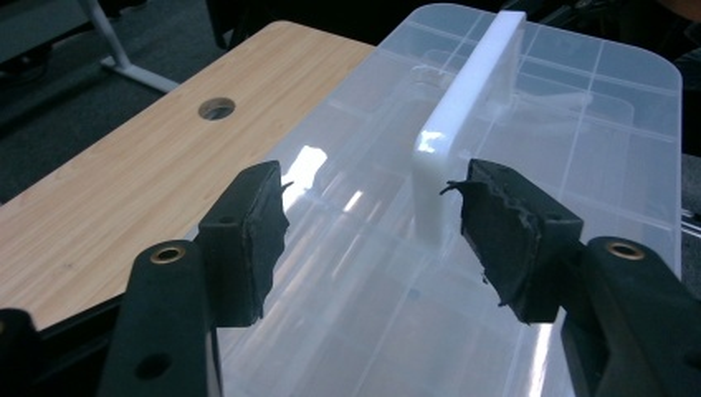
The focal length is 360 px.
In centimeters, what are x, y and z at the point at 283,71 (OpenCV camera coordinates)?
(-10.1, -19.1, 54.1)

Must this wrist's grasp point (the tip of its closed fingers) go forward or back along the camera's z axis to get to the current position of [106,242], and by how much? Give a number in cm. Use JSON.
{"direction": "forward", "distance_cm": 24.9}

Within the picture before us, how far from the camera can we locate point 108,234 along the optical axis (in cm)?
36.3

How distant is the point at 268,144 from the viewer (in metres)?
0.443

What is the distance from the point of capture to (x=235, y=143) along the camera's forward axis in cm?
44.6

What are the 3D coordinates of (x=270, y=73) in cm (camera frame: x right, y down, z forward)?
(-12.1, -18.8, 53.9)

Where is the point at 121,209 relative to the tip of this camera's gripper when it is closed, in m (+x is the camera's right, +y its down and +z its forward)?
(-0.250, 0.016, 0.274)

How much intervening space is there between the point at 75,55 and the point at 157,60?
0.418 m

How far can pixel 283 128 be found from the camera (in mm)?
463

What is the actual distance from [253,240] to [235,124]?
0.420 metres

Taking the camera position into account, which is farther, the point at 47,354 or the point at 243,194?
the point at 243,194

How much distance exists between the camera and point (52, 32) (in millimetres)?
1389

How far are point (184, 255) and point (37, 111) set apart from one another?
6.416ft

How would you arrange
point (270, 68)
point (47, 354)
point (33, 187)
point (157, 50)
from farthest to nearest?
1. point (157, 50)
2. point (270, 68)
3. point (33, 187)
4. point (47, 354)

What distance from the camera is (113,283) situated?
1.077 feet

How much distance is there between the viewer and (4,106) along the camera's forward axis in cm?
151.4

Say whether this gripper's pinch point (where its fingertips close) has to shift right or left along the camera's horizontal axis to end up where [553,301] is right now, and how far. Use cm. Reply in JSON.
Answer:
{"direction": "right", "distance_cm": 4.3}

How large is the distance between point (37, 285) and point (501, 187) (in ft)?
1.348

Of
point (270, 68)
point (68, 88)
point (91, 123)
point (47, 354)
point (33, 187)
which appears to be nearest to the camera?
point (47, 354)

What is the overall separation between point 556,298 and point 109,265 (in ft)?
1.249

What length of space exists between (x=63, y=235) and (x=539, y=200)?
1.434ft

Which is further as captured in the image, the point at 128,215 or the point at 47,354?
the point at 128,215

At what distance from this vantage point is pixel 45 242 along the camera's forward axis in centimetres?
35.7

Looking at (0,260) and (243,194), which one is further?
(0,260)

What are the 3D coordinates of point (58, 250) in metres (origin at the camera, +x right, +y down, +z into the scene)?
(-0.288, 0.051, 0.351)

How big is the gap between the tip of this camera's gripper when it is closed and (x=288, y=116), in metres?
0.394

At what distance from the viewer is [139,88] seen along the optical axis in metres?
1.597
